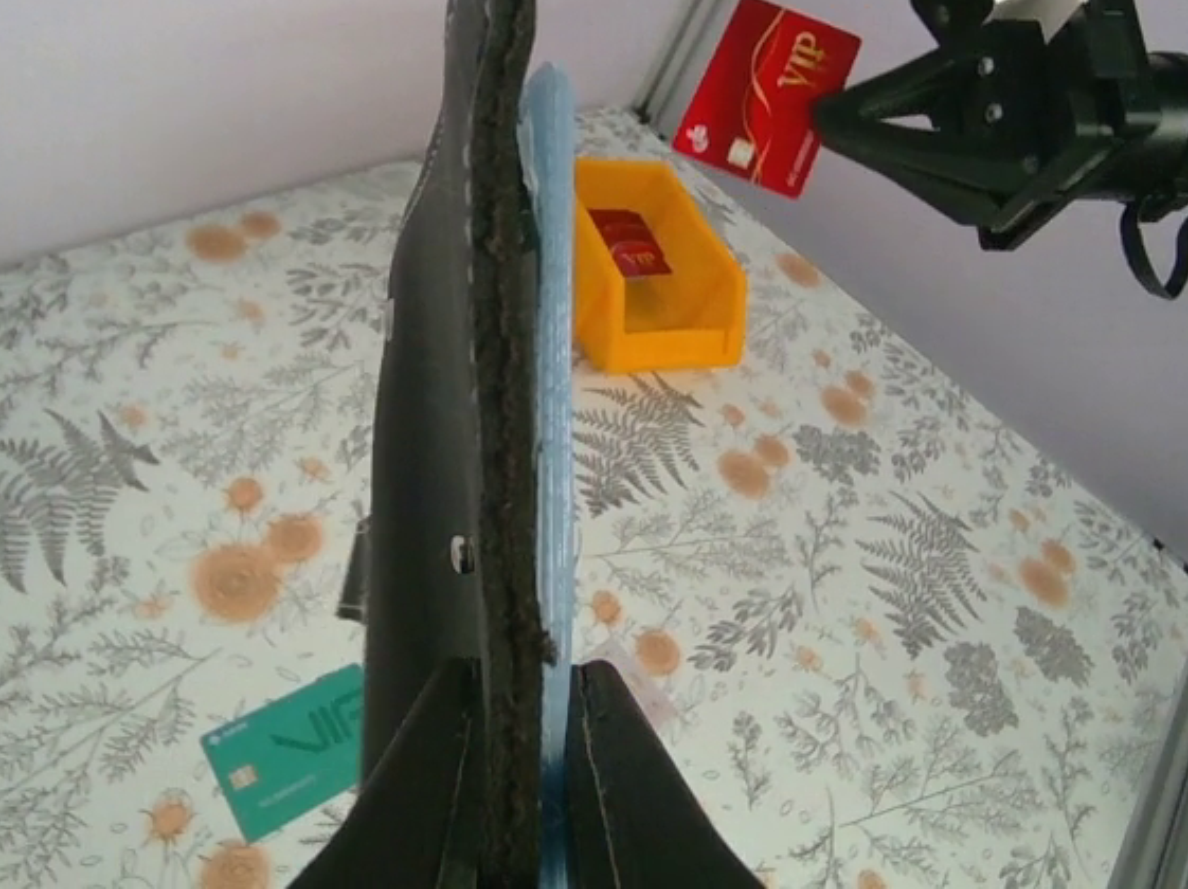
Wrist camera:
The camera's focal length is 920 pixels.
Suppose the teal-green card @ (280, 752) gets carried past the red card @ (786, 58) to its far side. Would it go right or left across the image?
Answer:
Right.
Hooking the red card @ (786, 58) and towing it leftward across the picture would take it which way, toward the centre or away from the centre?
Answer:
Toward the centre.
